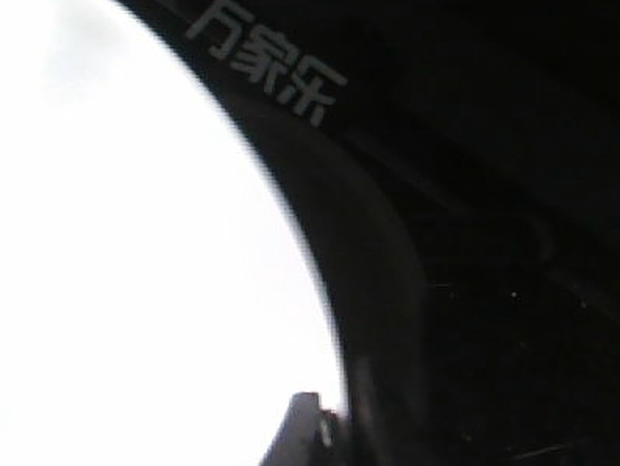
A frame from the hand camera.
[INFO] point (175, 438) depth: 15 cm
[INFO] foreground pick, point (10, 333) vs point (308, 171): Point (10, 333)
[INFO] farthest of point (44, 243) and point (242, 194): Point (44, 243)
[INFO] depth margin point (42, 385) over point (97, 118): 3 cm
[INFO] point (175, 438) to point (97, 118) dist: 6 cm
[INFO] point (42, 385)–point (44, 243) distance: 3 cm
